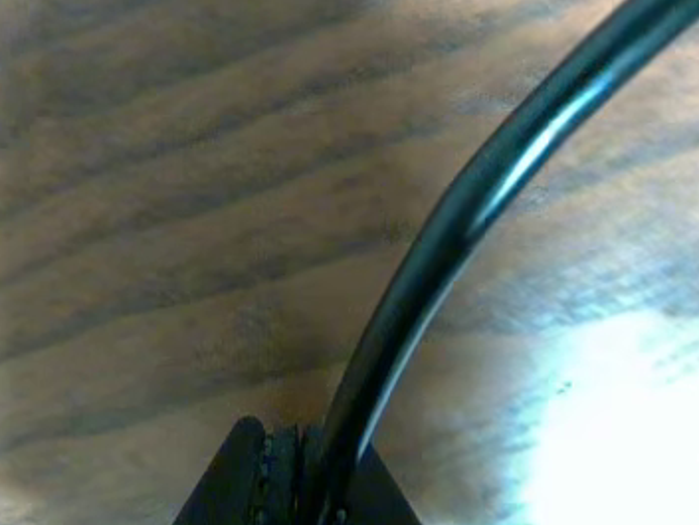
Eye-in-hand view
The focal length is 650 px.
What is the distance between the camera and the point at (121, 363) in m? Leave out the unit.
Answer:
0.104
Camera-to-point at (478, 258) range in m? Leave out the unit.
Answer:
0.097
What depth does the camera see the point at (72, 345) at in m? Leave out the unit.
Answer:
0.104
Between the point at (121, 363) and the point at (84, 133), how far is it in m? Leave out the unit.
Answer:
0.038
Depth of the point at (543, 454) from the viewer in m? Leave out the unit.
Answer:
0.102
